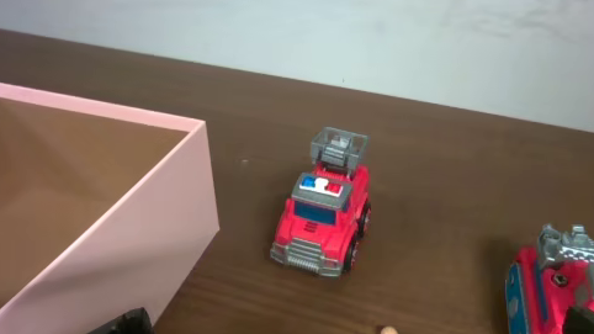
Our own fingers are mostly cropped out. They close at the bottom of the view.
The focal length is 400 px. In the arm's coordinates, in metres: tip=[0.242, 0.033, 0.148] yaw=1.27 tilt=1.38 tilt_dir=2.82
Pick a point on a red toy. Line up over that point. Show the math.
Red toy: at (324, 221)
Where the gripper would land: below the picture
Offset right in the picture: about -0.007 m
Offset up in the picture: about 0.167 m
Picture right, in the arm's axes = (cos(yaw), sin(yaw)) = (cos(1.27), sin(1.27)) = (0.296, 0.955)
Picture up, in the arm's axes = (-sin(yaw), cos(yaw)) = (-0.955, 0.296)
Move = offset right * picture right + offset up * picture up = -0.007 * (0.296, 0.955) + 0.167 * (-0.955, 0.296) = (-0.162, 0.043) m
New position = tip + move = (0.242, 0.033) + (-0.162, 0.043) = (0.080, 0.076) m
Distance to move = sqrt((-0.162)^2 + 0.043^2) = 0.168 m
Lined up before moving (within 0.02 m)? 0.168 >= 0.02, so no
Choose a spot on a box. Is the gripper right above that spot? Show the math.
Box: at (86, 208)
Where the gripper would land: below the picture
Offset right in the picture: about -0.210 m
Offset up in the picture: about 0.208 m
Picture right, in the arm's axes = (cos(yaw), sin(yaw)) = (cos(1.27), sin(1.27)) = (0.296, 0.955)
Picture up, in the arm's axes = (-sin(yaw), cos(yaw)) = (-0.955, 0.296)
Move = offset right * picture right + offset up * picture up = -0.210 * (0.296, 0.955) + 0.208 * (-0.955, 0.296) = (-0.261, -0.139) m
New position = tip + move = (0.242, 0.033) + (-0.261, -0.139) = (-0.019, -0.106) m
Distance to move = sqrt((-0.261)^2 + (-0.139)^2) = 0.296 m
Lined up (within 0.02 m)? 0.296 >= 0.02, so no
